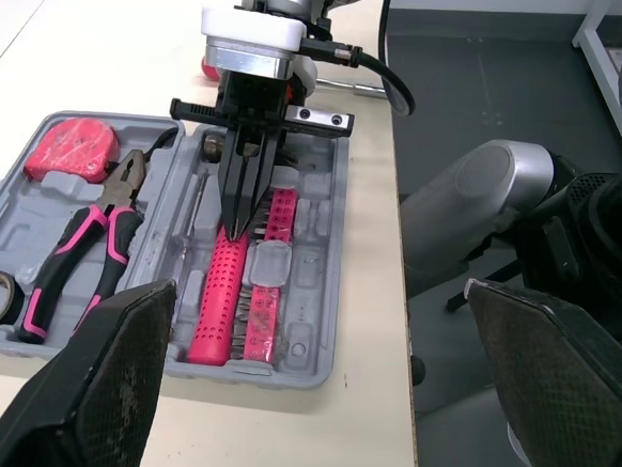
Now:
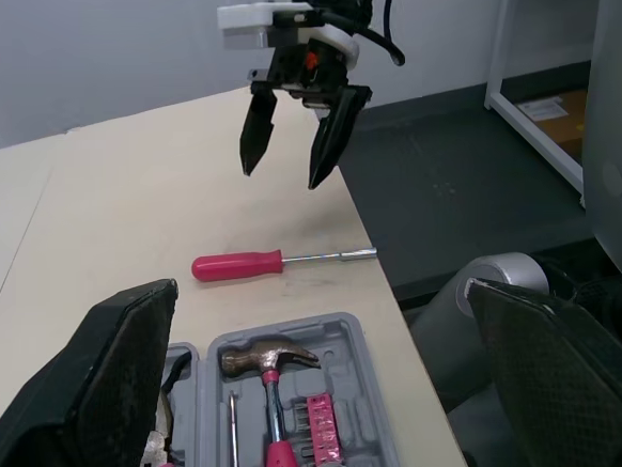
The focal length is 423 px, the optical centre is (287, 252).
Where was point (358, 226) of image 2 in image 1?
hidden
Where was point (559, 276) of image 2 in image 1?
[567, 171]
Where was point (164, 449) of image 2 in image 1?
[129, 197]
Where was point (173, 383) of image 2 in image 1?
[154, 149]
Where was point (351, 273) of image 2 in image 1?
[359, 106]
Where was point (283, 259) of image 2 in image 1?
hidden
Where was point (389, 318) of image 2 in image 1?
[381, 153]
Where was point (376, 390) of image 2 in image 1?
[343, 199]
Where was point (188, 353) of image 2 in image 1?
[176, 128]
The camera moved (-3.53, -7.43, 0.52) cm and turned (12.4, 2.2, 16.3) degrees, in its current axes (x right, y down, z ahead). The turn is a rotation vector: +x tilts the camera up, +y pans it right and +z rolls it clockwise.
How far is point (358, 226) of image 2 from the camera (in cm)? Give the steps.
In image 1: hidden, so can't triangulate
Depth ≈ 41.3 cm
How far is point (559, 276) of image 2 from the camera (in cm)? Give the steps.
In image 1: (567, 171)
Lens distortion: small
Corrected for the turn = (567, 171) rotated by (-12.4, -2.2, -16.3) degrees = (516, 195)
Shift in y = 195 - 276 = -81 px
Pixels from centre = 195 - 252 = -57 px
Depth = (focal length · move down - pixels from centre · move ahead) / shift = (423 · (-7.43) - (-57) · 0.52) / (-81) = (-3142.89 - (-29.64)) / (-81) = -3113.25 / (-81) = 38.4 cm
